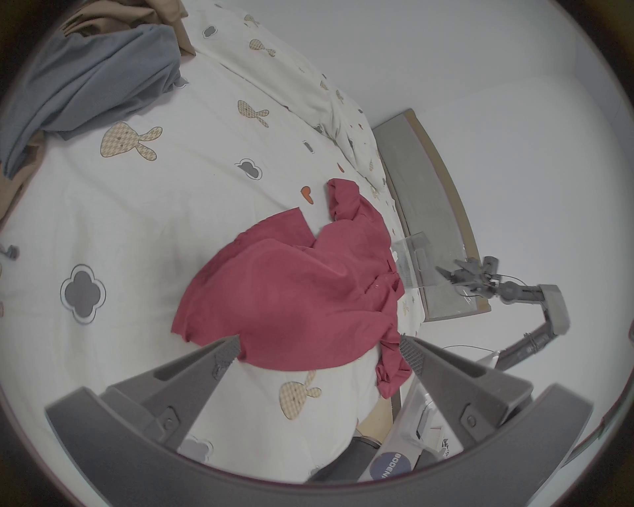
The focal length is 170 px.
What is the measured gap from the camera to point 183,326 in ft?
0.385

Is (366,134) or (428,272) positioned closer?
(428,272)

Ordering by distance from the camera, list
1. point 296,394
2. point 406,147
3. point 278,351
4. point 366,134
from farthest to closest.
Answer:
1. point 406,147
2. point 366,134
3. point 296,394
4. point 278,351

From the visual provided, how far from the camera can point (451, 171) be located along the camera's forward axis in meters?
0.935

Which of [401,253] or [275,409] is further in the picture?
[401,253]

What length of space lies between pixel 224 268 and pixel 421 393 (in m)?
0.581

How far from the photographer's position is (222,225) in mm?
196

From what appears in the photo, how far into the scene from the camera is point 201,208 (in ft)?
0.589

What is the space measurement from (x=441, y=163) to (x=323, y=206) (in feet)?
3.658

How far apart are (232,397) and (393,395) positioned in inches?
18.69

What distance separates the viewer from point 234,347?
0.087m

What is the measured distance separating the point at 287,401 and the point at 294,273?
0.588ft

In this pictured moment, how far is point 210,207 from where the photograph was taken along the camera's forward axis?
18.8 cm

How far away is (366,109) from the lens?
0.975m

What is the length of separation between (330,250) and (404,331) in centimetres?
55.3

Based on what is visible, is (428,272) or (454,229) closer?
(428,272)

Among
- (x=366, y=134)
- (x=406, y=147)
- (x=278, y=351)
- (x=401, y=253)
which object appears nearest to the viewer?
(x=278, y=351)

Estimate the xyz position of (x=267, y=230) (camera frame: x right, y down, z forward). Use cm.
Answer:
(-6.7, -3.2, 22.8)

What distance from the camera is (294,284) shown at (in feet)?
0.624

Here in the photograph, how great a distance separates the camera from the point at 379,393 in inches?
14.08

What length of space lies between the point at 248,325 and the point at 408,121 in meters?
1.544

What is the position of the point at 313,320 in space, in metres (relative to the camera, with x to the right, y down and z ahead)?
(-0.003, 0.080, 0.198)

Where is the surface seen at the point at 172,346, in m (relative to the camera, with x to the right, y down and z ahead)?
(-0.137, 0.088, 0.119)
